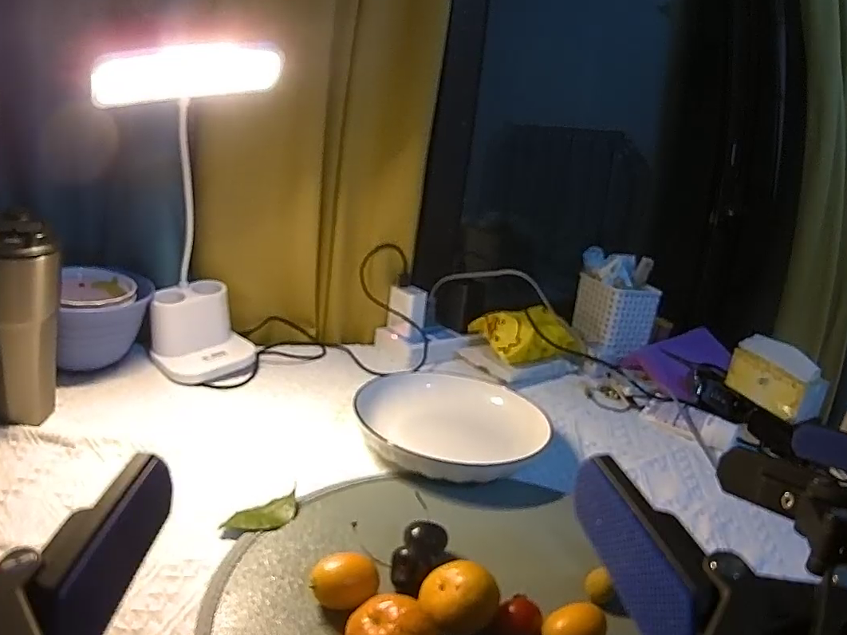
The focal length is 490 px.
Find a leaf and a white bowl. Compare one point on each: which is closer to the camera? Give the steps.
Leaf: at (273, 514), depth ≈ 30.6 cm
White bowl: at (436, 425), depth ≈ 44.4 cm
Comparison: 30.6 < 44.4
Closer to the camera: leaf
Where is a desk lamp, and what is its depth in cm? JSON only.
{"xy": [193, 342], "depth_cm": 50.0}
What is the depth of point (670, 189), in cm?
94.8
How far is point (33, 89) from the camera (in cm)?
39.9
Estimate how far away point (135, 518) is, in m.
0.086
